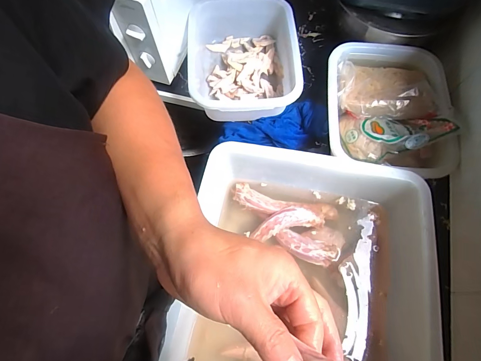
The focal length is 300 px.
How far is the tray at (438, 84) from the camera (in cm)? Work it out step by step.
Edges: (399, 45), (399, 168)
Physical size ≈ 25.4 cm
Size in pixels = 168 − 45 = 123 px
Distance = focal length × physical size / size in pixels = 300 × 25.4 / 123 = 62.0 cm
